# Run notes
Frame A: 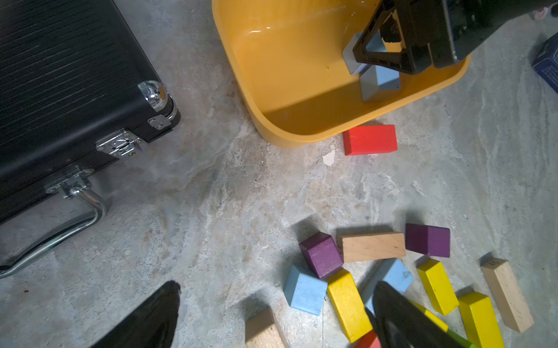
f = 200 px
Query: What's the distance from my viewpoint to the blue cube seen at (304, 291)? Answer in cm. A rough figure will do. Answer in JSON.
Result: {"result_cm": 18}
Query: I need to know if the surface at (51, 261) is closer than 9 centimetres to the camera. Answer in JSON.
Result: {"result": false}
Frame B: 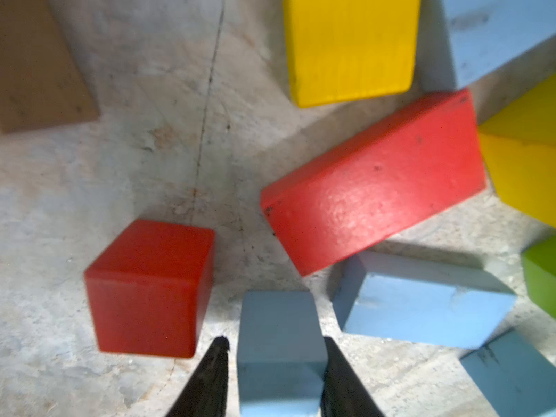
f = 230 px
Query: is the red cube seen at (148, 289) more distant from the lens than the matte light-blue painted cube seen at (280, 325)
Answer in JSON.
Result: {"result": false}
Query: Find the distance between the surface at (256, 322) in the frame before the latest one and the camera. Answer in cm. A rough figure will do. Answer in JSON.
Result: {"result_cm": 19}
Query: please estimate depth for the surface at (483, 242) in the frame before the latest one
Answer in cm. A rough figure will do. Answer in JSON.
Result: {"result_cm": 25}
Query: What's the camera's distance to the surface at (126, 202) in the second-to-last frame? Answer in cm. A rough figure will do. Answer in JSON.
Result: {"result_cm": 19}
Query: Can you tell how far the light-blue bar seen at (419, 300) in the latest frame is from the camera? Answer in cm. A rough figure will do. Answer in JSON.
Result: {"result_cm": 9}
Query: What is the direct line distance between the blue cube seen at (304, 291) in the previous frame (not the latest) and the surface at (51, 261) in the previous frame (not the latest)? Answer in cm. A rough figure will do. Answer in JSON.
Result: {"result_cm": 24}
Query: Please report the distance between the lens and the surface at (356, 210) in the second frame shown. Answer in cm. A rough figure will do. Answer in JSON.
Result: {"result_cm": 7}
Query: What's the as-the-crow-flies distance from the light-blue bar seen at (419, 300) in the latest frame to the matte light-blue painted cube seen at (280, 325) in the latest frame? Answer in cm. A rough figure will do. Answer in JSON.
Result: {"result_cm": 5}
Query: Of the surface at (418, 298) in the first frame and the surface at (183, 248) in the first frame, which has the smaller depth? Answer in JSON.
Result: {"result": "surface at (183, 248) in the first frame"}
